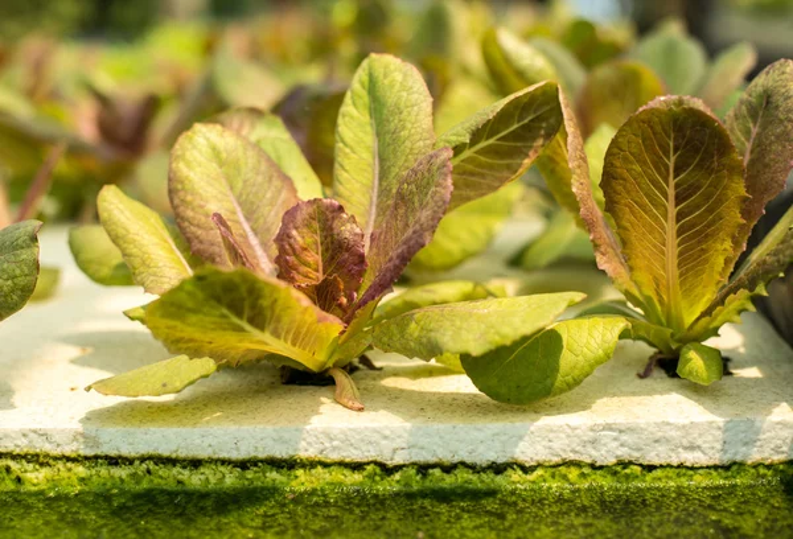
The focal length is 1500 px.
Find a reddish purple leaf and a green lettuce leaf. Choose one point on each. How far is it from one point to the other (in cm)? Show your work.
Reddish purple leaf: pixel (407, 222), depth: about 57.3 cm
Green lettuce leaf: pixel (674, 206), depth: about 58.8 cm
Difference in the image plane: about 10.5 cm
Depth difference = 58.8 - 57.3 = 1.5 cm
Distance = sqrt(difference in the image plane^2 + depth difference^2) = sqrt(10.5^2 + 1.5^2) = 10.6 cm
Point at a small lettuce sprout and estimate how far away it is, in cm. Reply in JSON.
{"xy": [332, 246], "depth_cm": 58.9}
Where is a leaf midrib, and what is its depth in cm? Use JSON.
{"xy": [672, 246], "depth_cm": 60.2}
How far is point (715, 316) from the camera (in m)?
0.609
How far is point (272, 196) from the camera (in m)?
0.635
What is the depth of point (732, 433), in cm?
57.3
